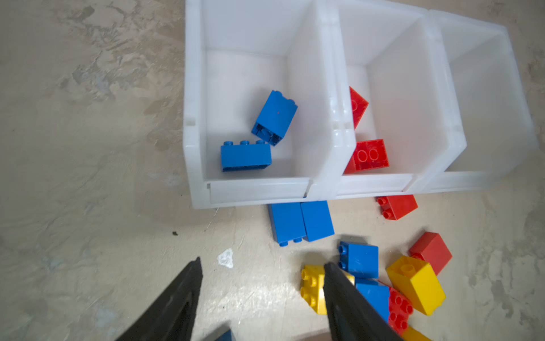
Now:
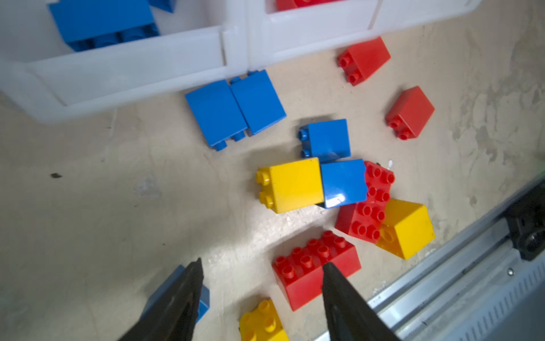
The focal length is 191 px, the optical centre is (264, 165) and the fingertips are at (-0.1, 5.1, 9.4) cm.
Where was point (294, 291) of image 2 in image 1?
out of view
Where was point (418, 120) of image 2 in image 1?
[437, 261]
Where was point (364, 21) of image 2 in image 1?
[400, 186]
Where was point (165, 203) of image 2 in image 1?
[233, 274]
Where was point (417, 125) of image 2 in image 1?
[436, 266]
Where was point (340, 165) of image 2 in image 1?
[370, 287]
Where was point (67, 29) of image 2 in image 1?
[224, 161]
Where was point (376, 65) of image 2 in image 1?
[406, 211]
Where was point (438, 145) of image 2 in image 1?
[455, 288]
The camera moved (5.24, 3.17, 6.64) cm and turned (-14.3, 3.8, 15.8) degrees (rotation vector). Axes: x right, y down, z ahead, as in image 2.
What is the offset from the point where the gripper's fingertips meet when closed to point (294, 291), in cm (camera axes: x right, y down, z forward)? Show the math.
Match in image 1: out of view, so can't triangulate
Depth ≈ 13.7 cm
Right of the camera ≈ 2.2 cm
Down from the camera ≈ 8.4 cm
Offset = (right, down, depth) - fingertips = (2.2, 8.4, 13.7) - (-0.1, 5.1, 9.4) = (2.3, 3.3, 4.3) cm
Would the fingertips close on that exact spot? no
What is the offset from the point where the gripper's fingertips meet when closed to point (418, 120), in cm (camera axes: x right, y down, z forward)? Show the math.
Match in image 1: (437, 261)
Lens distortion: small, but non-square pixels can throw off triangulation
Depth ≈ 18.9 cm
Right of the camera ≈ 15.3 cm
Down from the camera ≈ -4.2 cm
Offset = (right, down, depth) - fingertips = (15.3, -4.2, 18.9) - (-0.1, 5.1, 9.4) = (15.4, -9.3, 9.5) cm
Would the fingertips close on that exact spot? no
